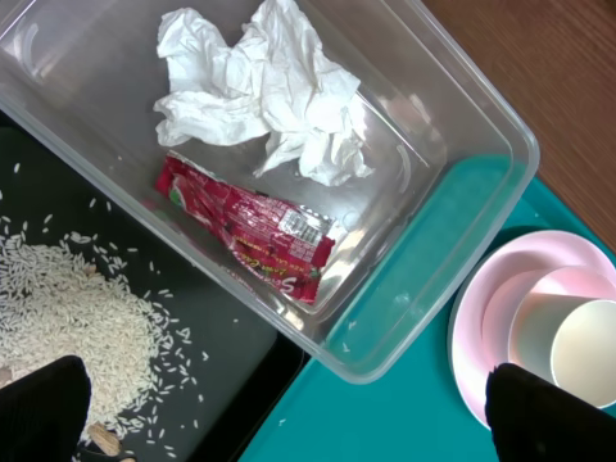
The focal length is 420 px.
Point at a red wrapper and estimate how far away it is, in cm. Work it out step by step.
Location: (270, 231)
Edge pixels: (157, 188), (323, 265)
Size in pixels = sqrt((323 - 157)^2 + (265 - 188)^2) = 183 px
True size: about 12.9 cm
Distance = focal length * true size / size in pixels = 420 * 12.9 / 183 = 29.6 cm
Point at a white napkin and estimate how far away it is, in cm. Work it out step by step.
Location: (261, 87)
Edge pixels: (171, 93), (354, 93)
Size in pixels = 354 - 171 = 183 px
True size: about 11.9 cm
Distance = focal length * true size / size in pixels = 420 * 11.9 / 183 = 27.3 cm
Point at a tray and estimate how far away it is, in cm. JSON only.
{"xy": [401, 419], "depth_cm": 35.6}
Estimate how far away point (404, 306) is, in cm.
28.4
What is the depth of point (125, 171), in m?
0.288
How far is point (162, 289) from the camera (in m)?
0.304
